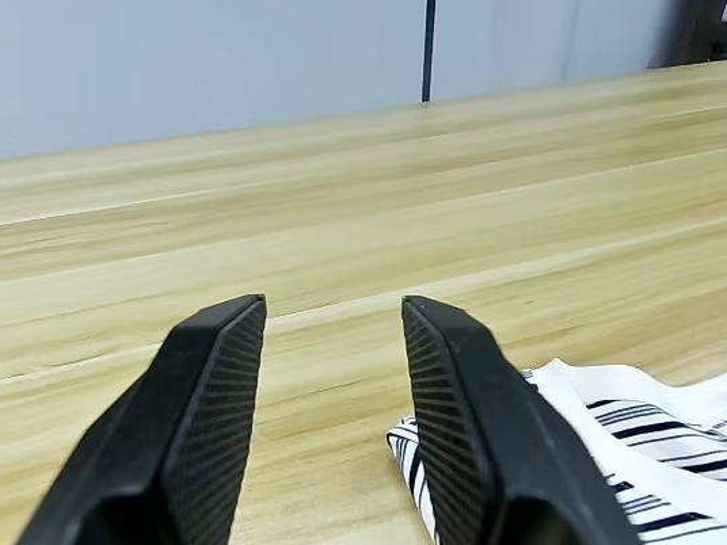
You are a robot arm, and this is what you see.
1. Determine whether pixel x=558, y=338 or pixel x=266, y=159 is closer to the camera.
Pixel x=558, y=338.
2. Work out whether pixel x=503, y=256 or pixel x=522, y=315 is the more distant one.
Pixel x=503, y=256.
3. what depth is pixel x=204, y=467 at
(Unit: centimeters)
About 6.1 cm.
